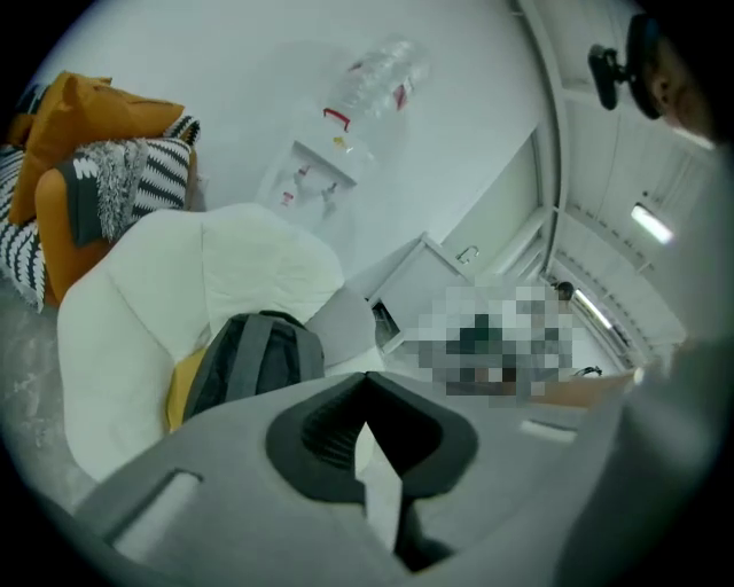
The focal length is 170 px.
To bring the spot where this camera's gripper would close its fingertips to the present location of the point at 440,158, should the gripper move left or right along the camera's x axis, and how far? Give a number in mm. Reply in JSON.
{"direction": "right", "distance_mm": 449}

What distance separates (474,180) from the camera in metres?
1.065

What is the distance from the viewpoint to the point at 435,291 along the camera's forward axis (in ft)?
3.636

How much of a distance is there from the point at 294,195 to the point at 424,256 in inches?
37.82

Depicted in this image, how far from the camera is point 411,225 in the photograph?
1143mm

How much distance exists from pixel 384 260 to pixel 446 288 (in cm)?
48.2

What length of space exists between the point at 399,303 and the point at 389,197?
747 millimetres

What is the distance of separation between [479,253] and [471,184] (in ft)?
3.881

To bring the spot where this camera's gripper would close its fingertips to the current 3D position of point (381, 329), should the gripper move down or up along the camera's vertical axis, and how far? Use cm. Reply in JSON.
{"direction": "down", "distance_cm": 32.2}

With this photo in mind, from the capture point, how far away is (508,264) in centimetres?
224.3

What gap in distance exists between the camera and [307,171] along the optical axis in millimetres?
472

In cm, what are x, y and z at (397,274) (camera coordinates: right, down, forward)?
(24.3, -11.4, 135.7)

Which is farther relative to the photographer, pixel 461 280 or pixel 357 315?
pixel 461 280

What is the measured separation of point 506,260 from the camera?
2230mm

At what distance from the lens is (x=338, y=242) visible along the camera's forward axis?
1.017 m

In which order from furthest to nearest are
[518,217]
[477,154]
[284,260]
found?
[518,217] > [477,154] > [284,260]

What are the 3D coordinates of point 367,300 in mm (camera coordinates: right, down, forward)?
(7, 107, 1511)

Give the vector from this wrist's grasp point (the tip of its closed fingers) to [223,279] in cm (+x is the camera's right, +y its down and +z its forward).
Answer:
(-38.2, -7.9, 26.5)

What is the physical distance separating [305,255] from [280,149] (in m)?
0.333

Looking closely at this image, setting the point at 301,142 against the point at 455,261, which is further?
the point at 455,261

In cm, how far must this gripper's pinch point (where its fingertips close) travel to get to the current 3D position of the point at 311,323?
49.7

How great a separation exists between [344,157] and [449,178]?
0.871 m

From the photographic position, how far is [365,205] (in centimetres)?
92.3

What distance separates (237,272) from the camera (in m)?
0.396

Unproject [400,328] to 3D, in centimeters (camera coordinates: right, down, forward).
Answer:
(25.4, 29.6, 125.8)

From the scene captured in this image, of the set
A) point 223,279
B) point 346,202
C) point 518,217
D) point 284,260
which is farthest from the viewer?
point 518,217

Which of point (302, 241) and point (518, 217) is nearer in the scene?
point (302, 241)
